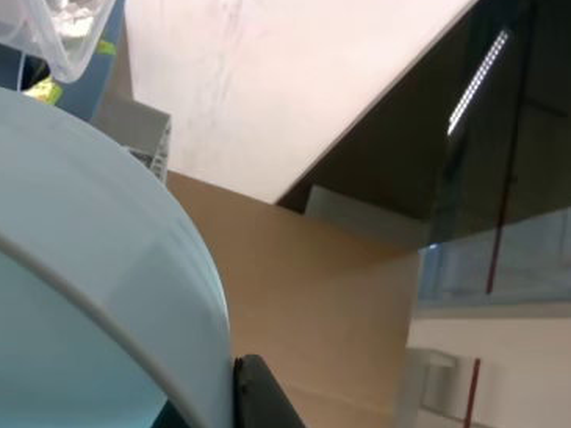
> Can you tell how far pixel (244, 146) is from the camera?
Approximately 98.9cm.
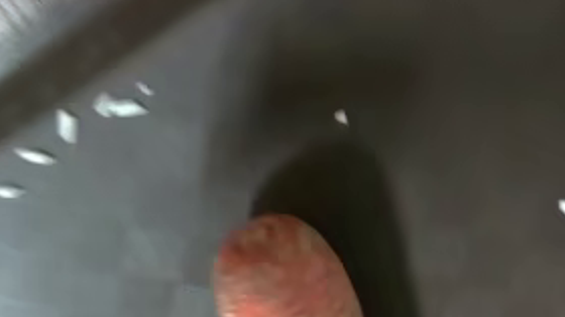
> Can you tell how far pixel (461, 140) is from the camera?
Approximately 14.2cm.
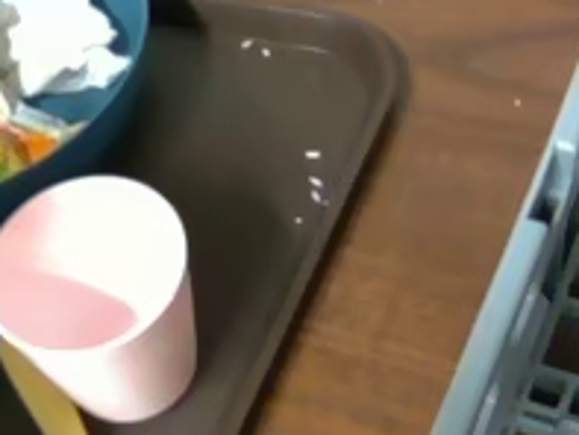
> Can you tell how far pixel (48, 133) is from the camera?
Approximately 46.7cm.
